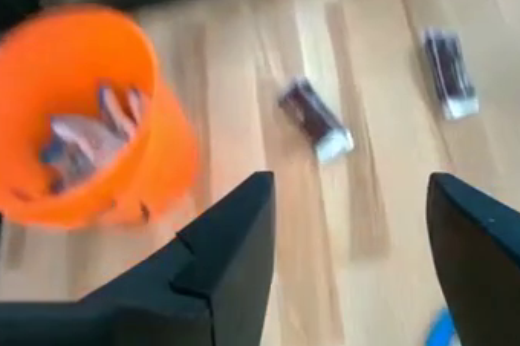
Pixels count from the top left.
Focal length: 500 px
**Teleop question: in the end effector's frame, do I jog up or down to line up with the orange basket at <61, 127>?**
down

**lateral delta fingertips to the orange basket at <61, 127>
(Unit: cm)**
left: 20.2

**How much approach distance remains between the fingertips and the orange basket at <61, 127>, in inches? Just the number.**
9.8

